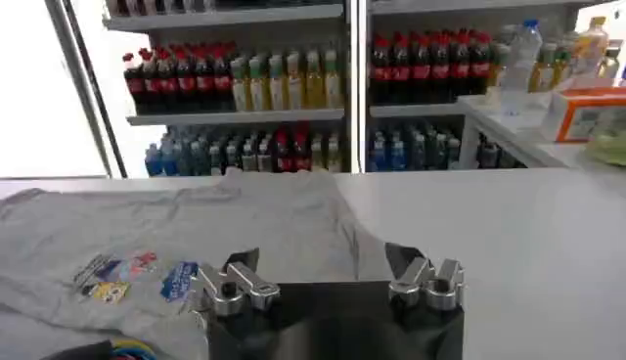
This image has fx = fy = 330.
**distance from camera to the shirt seen at x=215, y=230? Reply in plain English.**
About 42.4 cm from the camera.

**Tell me how far into the scene the surface at x=23, y=153 sits, measured from the camera. Reply in plain English.**
The camera is 218.4 cm from the surface at x=23, y=153.

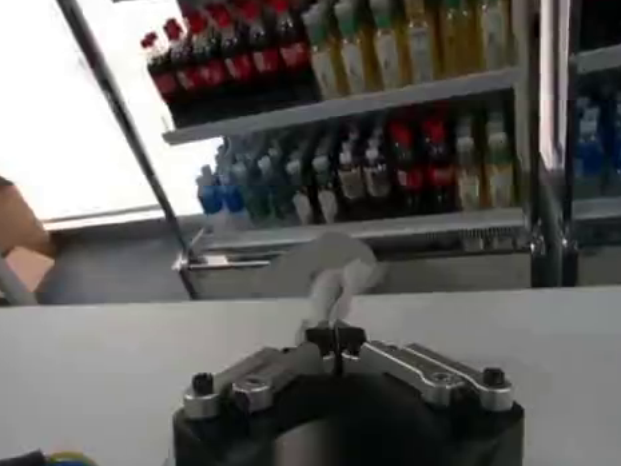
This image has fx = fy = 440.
**distance from camera to the surface at x=230, y=255? Reply in plain English.**
About 130.6 cm from the camera.

**Tell me how far into the scene the surface at x=254, y=14 sits, measured from the camera. Reply in plain English.**
The camera is 102.9 cm from the surface at x=254, y=14.

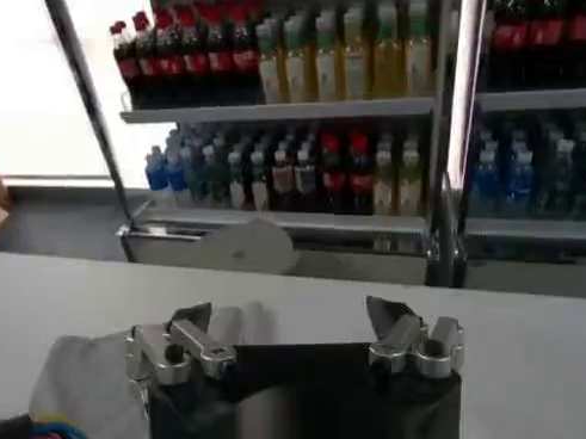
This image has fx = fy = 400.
**distance from camera to the surface at x=387, y=156? Reply in plain English.**
About 105.4 cm from the camera.

**Tell me how far into the scene the cloth seen at x=86, y=371 sits, measured from the camera. Reply in plain English.**
The camera is 29.1 cm from the cloth seen at x=86, y=371.

